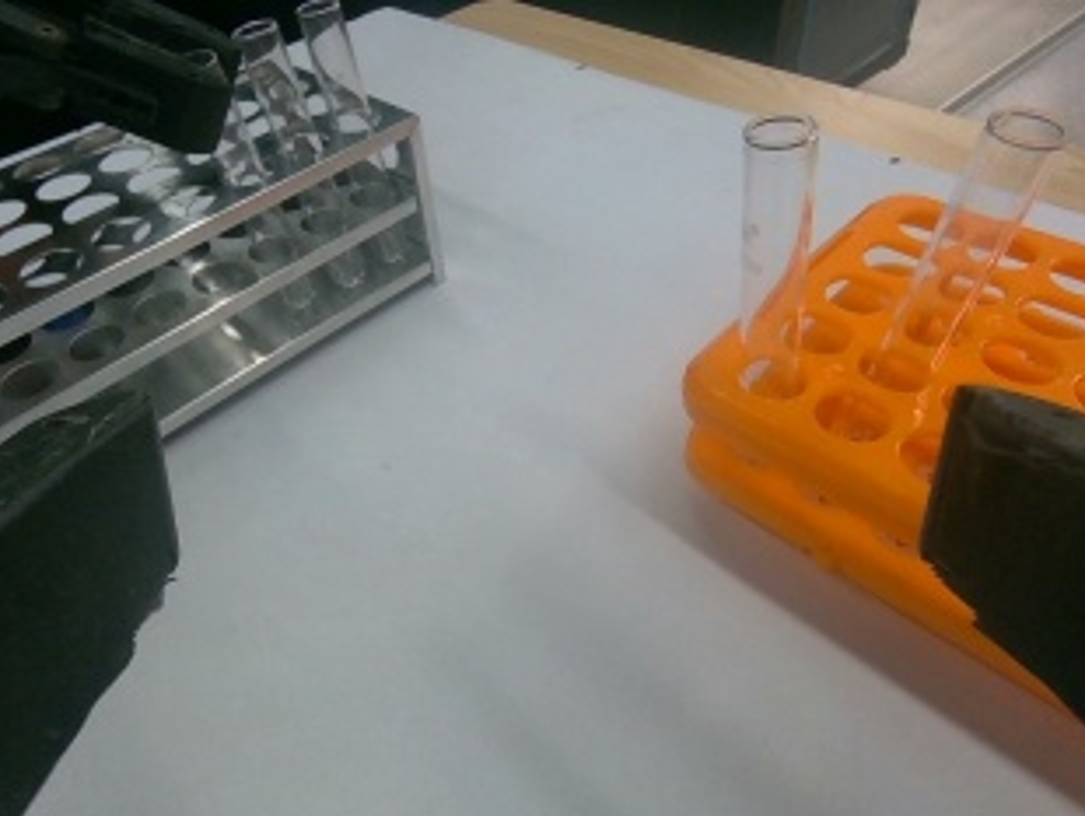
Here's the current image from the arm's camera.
The overall length of the tube @ [995, 190] works out to 71 millimeters.
Comparing the metal rack with the tube @ [995, 190], the nearer to the camera is the tube.
